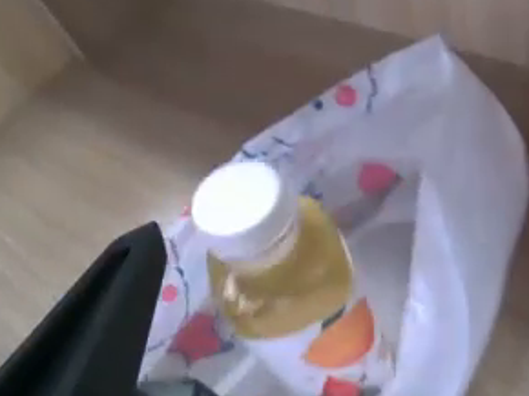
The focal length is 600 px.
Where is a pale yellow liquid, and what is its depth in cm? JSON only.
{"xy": [276, 298], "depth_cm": 25.2}
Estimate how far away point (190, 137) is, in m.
0.530
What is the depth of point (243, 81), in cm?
56.4
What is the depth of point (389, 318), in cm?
36.2
